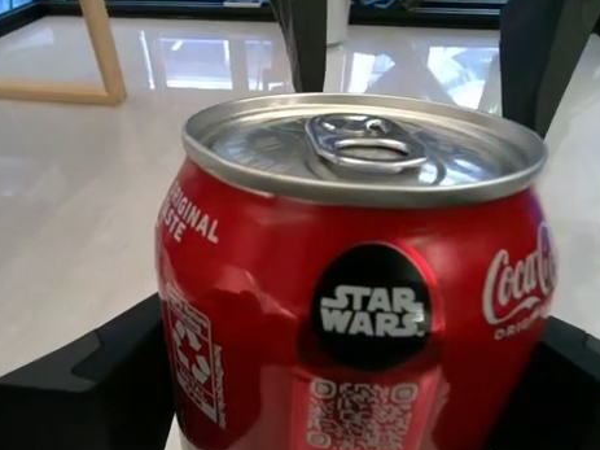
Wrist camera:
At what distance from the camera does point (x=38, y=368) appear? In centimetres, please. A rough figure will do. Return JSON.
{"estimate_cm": 6}
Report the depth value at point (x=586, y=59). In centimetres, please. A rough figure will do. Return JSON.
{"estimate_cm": 45}
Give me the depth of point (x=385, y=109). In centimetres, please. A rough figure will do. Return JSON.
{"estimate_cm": 11}
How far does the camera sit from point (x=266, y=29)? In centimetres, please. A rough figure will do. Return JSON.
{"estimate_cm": 52}
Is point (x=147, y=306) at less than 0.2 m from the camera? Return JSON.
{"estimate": true}
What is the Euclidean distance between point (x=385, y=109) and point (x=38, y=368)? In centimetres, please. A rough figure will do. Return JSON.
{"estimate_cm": 9}
